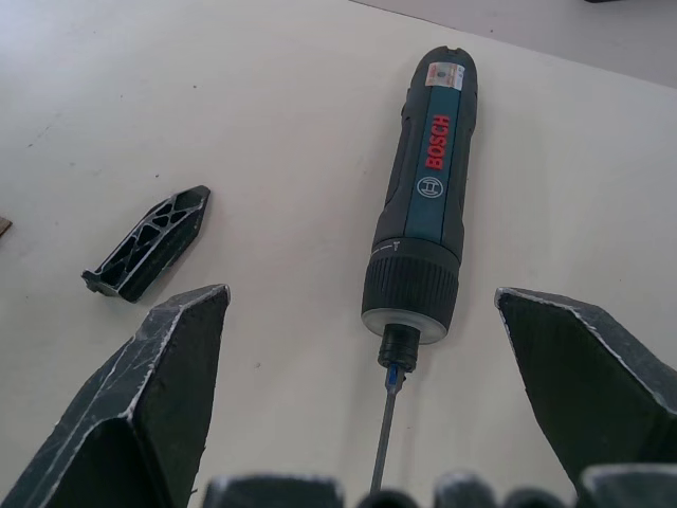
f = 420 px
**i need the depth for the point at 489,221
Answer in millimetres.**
191 millimetres, roughly.

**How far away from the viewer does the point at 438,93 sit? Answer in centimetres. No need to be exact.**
About 21 centimetres.

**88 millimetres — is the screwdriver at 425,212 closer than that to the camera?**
No.

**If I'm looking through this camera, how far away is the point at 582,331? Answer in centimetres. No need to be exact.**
Its depth is about 7 centimetres.

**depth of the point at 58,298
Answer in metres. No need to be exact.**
Estimated at 0.20 metres.

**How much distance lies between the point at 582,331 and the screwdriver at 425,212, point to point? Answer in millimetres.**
Looks like 102 millimetres.

